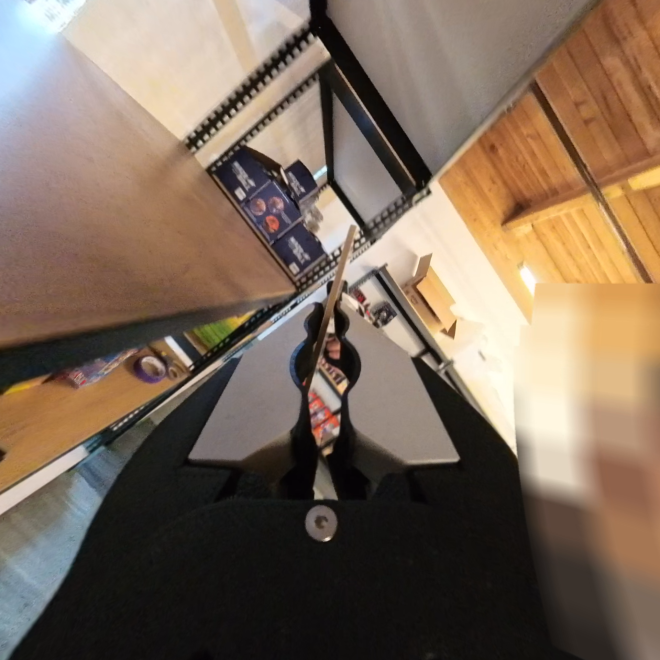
The point at (x=435, y=155) sits 0.83 metres from the camera.
The depth of the point at (x=361, y=234) is 0.97 metres.
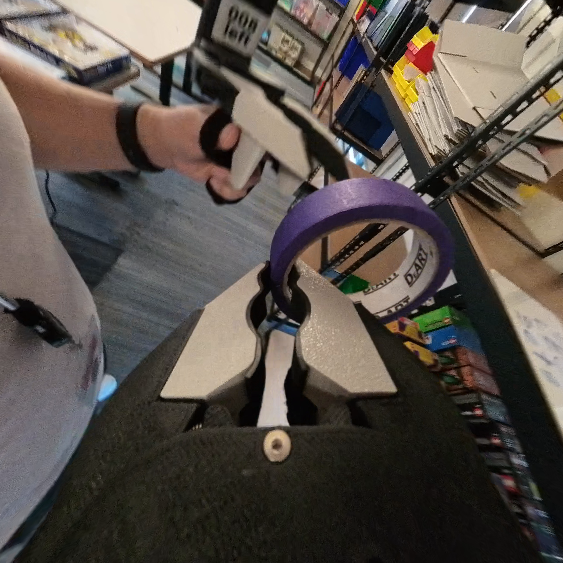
The point at (x=59, y=70) sits 0.82 metres from the camera.
The depth of the point at (x=370, y=522) is 0.04 metres.
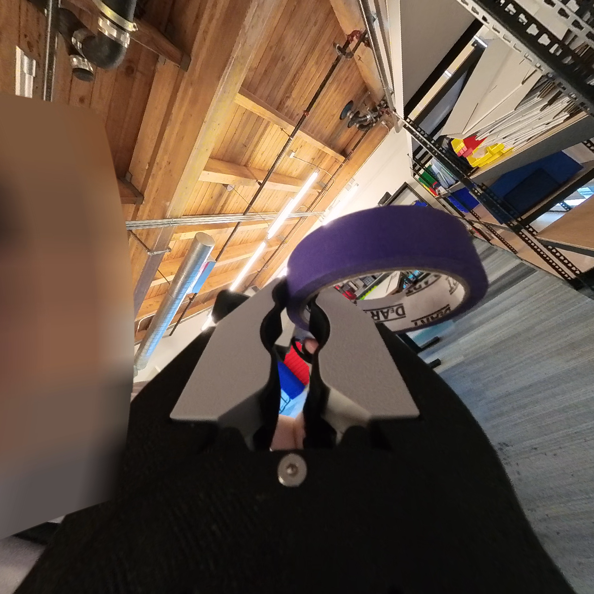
The point at (x=558, y=175) sits 1.77 metres from the camera.
The depth of the point at (x=294, y=339) is 0.24 metres.
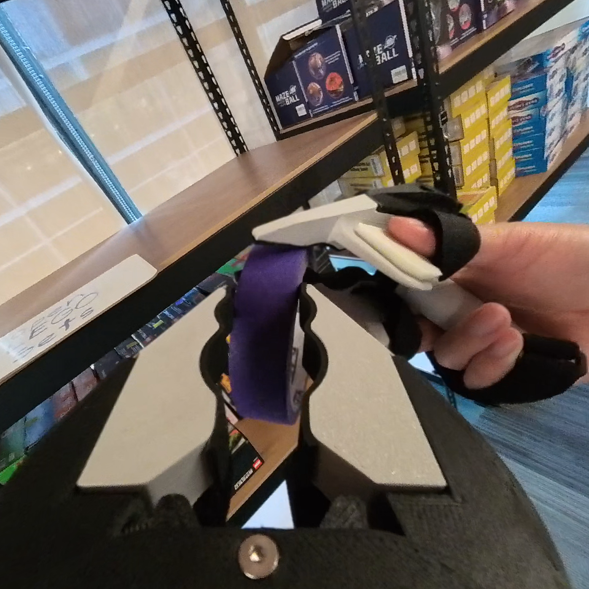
The point at (x=193, y=414) sits 0.07 metres from the camera.
The depth of the point at (x=464, y=496) is 0.06 metres.
